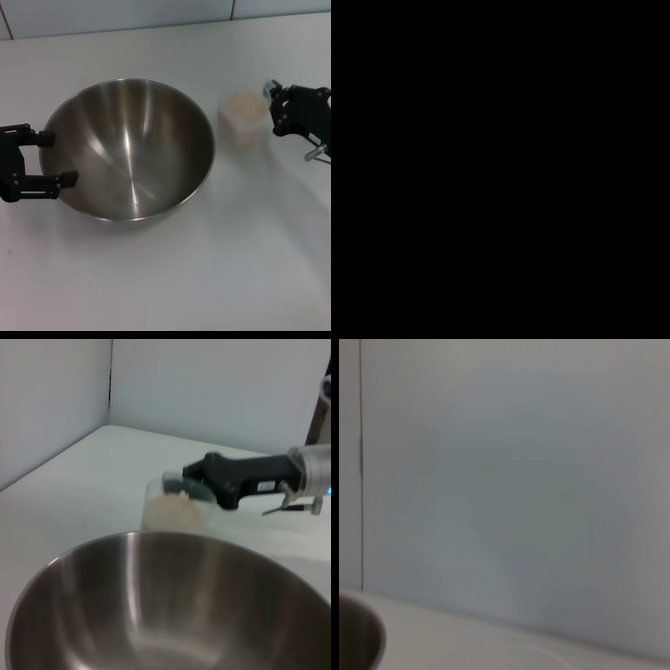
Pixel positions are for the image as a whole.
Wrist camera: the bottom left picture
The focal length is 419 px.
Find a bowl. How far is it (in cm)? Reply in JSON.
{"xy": [186, 614], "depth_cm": 36.8}
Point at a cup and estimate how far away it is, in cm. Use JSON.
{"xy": [177, 512], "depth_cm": 42.4}
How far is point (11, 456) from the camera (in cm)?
60.4
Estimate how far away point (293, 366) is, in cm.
71.6
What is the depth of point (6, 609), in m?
0.40
